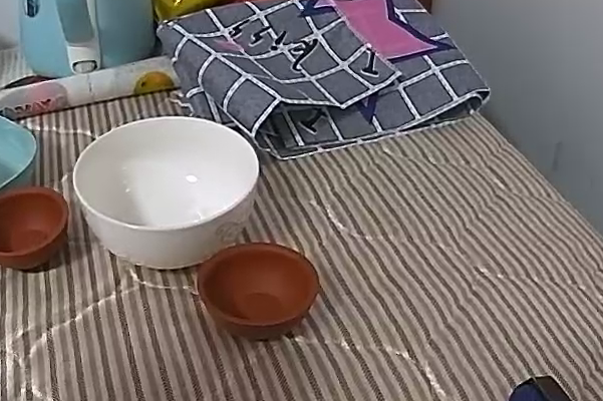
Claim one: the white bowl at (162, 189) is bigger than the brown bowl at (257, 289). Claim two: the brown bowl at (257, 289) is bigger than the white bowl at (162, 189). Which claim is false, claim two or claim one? claim two
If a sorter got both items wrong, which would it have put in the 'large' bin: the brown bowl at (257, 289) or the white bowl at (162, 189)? the brown bowl
